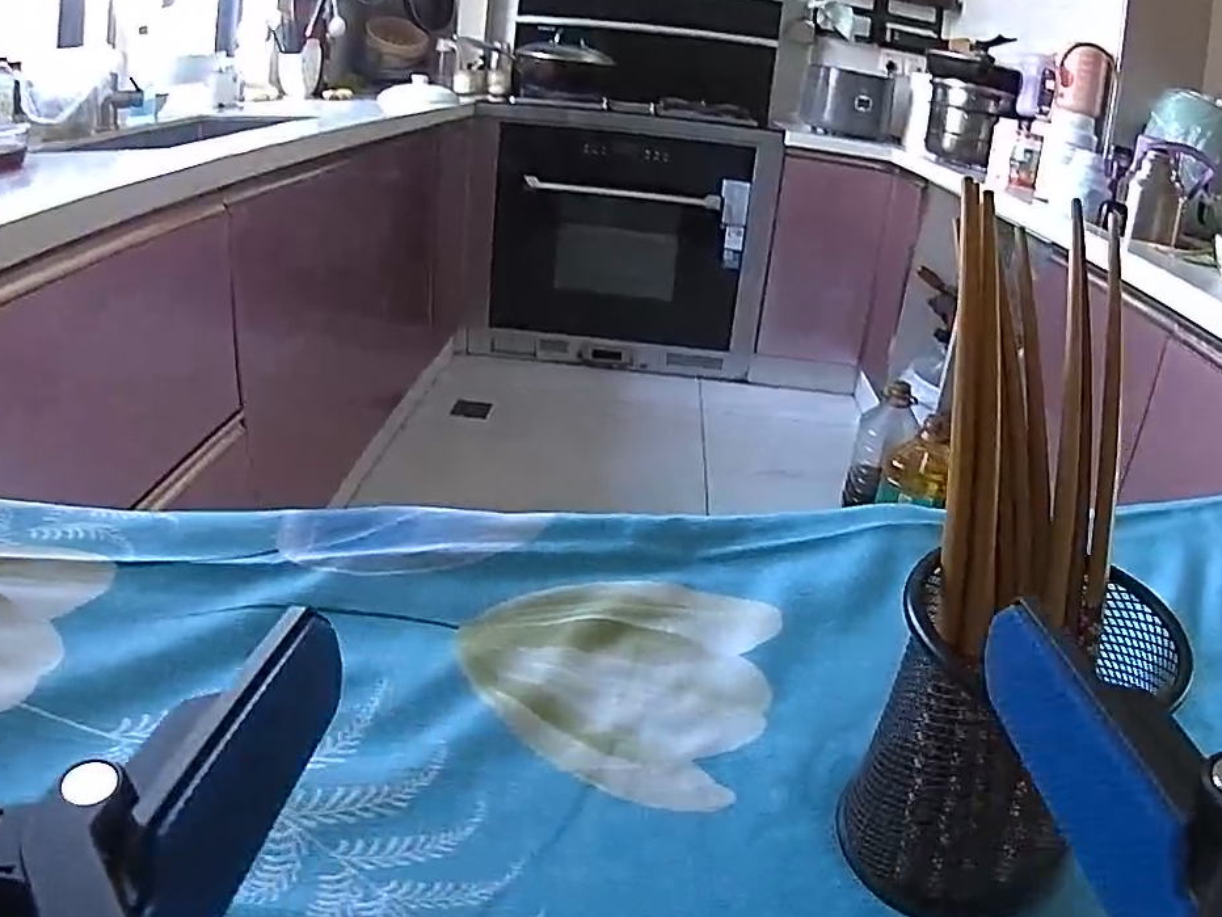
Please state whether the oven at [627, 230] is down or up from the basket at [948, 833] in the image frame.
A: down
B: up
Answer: B
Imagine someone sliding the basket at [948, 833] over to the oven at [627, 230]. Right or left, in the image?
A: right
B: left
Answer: B
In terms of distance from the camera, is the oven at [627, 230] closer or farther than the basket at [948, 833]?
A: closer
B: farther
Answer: B
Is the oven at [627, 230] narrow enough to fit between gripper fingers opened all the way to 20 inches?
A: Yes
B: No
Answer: B
